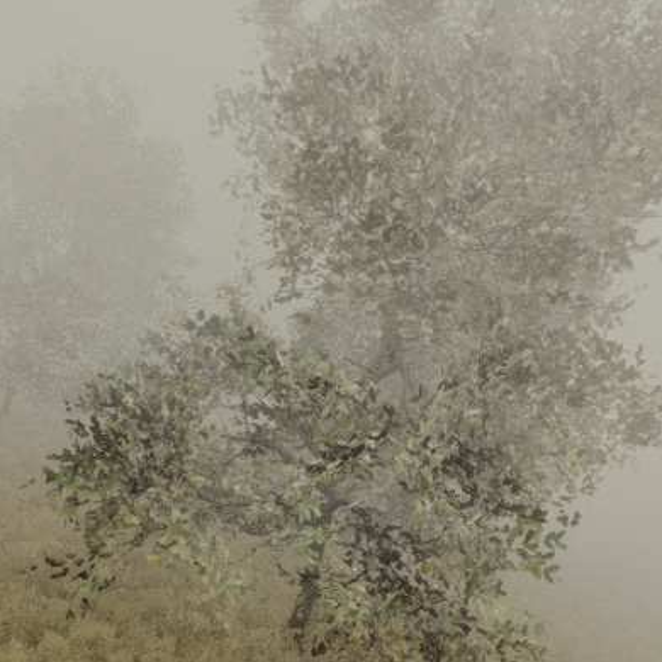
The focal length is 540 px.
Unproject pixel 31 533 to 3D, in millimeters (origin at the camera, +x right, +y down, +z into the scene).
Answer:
(-7064, 4856, 12889)

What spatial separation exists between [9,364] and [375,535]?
2088 centimetres

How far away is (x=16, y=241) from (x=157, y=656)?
2394 centimetres

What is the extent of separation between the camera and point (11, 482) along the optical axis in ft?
53.9

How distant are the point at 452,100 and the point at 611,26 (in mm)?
2553

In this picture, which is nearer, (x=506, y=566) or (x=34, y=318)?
(x=506, y=566)

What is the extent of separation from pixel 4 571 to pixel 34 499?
5795 millimetres

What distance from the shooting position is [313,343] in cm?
1428

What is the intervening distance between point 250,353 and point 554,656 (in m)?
14.5

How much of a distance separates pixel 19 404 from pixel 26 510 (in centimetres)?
2095

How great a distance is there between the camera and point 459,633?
8360 mm

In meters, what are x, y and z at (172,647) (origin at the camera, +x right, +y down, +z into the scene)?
(-2.81, 5.68, 9.46)

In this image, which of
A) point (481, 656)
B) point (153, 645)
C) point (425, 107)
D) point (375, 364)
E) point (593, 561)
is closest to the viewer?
point (481, 656)

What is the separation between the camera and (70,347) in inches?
928

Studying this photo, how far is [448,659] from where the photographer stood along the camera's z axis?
783 centimetres

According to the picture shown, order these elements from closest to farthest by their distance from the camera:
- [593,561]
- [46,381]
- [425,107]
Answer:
[425,107] < [46,381] < [593,561]

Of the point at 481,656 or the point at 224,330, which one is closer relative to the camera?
the point at 481,656

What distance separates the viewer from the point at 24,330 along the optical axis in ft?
74.4

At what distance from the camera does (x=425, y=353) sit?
49.7 ft

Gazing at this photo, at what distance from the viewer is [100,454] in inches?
330

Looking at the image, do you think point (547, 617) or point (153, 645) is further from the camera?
point (547, 617)
